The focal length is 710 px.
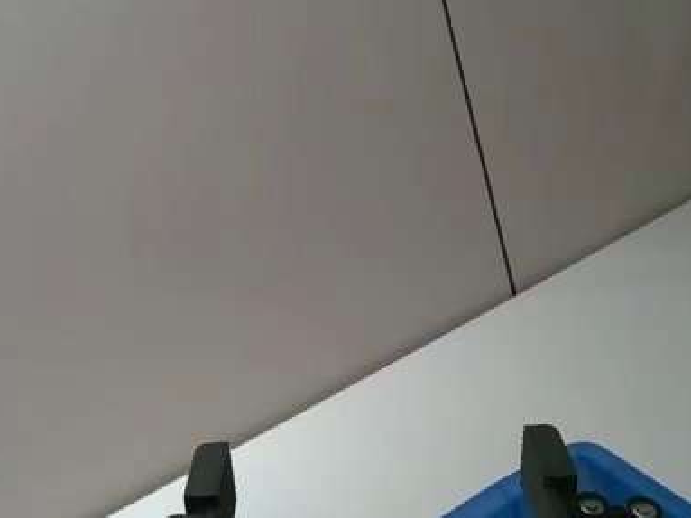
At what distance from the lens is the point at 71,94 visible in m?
0.46

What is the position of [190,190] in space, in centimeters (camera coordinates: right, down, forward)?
(-11.1, -4.9, 50.4)

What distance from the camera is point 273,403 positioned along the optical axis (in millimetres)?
565

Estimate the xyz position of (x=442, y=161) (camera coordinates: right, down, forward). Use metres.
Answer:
(0.082, -0.082, 0.597)

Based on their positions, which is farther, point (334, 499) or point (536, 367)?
point (536, 367)

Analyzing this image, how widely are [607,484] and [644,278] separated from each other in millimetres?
338

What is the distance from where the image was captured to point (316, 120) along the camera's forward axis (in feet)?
1.77

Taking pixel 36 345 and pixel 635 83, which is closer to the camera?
pixel 36 345

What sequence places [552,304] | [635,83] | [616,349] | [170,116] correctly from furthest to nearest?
[635,83] > [552,304] > [616,349] > [170,116]

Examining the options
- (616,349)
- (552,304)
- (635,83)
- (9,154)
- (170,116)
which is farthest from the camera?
(635,83)

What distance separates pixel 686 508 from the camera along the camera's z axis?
0.29m

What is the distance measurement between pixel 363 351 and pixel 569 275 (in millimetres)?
210

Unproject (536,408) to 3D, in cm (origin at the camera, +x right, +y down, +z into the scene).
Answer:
(13.1, 10.2, 49.5)

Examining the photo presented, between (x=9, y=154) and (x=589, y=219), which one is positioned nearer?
(x=9, y=154)

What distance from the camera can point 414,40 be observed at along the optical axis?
0.56 metres

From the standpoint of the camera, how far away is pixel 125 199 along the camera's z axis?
1.589 ft

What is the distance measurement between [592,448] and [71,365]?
1.111 ft

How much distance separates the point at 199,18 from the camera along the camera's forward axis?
48.4 centimetres

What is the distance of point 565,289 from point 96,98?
16.59 inches

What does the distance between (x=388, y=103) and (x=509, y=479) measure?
1.070 ft

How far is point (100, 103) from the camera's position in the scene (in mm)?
465

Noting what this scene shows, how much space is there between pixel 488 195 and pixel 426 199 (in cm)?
6.4

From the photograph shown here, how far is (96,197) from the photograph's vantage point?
0.47 m
